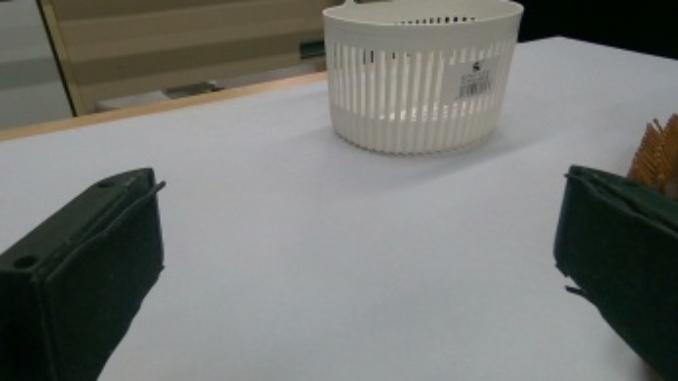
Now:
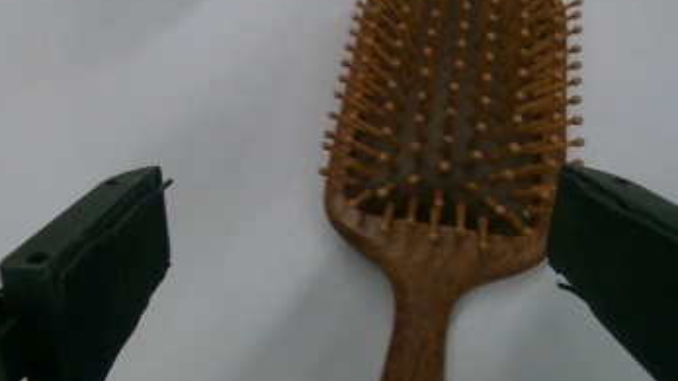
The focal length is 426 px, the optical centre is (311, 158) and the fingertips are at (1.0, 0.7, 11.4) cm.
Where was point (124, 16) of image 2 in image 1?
[358, 174]
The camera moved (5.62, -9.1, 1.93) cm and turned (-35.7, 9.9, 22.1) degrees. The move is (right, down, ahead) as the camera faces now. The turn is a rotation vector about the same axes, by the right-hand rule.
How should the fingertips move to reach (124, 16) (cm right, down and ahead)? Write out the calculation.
Match in image 1: (358, 174)
Lens distortion: small
Corrected for the turn = (358, 174) rotated by (35.7, -9.9, -22.1) degrees = (229, -125)
Parallax in y = -125 - 16 = -141 px
Pixels from centre = -125 - 158 = -283 px
Depth = (focal length * move down - pixels from centre * move ahead) / parallax = (426 * (-9.1) - (-283) * 1.93) / (-141) = (-3876.6 - (-546.19)) / (-141) = -3330.41 / (-141) = 23.6 cm
Right of the camera = (x - centre x) * depth / focal length = (124 - 311) * 23.6 / 426 = -10.4 cm
Down from the camera = (y - centre y) * depth / focal length = (16 - 158) * 23.6 / 426 = -7.9 cm
Offset = (right, down, depth) - fingertips = (-10.4, -7.9, 23.6) - (1.0, 0.7, 11.4) = (-11.4, -8.6, 12.2) cm
Between the fingers? no
